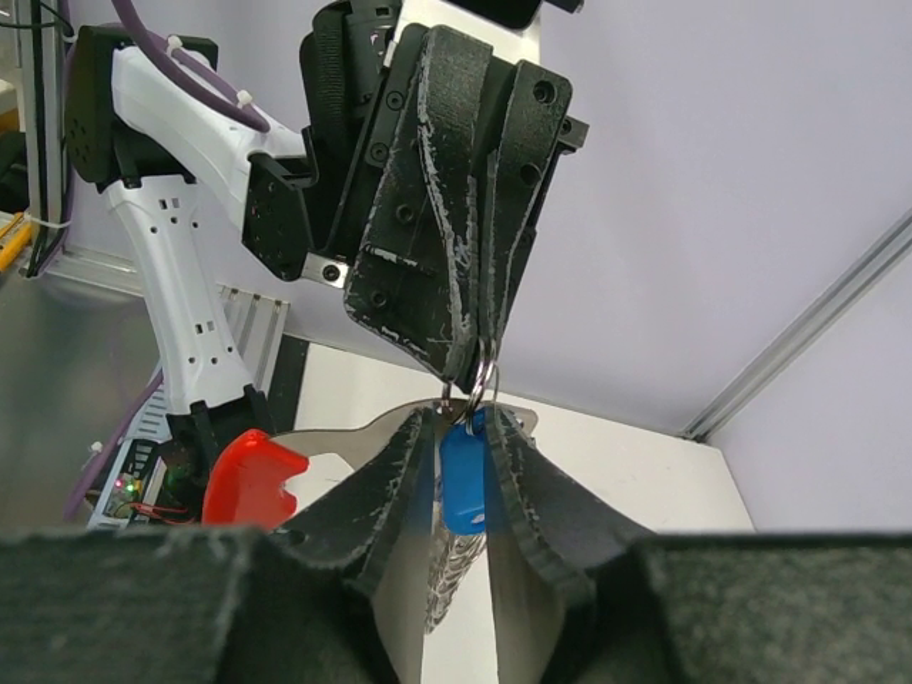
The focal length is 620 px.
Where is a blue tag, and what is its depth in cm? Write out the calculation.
Pixel: (463, 448)
Edges: (463, 425), (463, 535)
Size in pixels = 535 - 425 = 110 px
True size ≈ 2.7 cm
Distance = focal length × true size / size in pixels = 620 × 2.7 / 110 = 15.2 cm
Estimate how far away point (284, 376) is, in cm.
76.9
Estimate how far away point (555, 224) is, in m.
0.768
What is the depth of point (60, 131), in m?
0.648
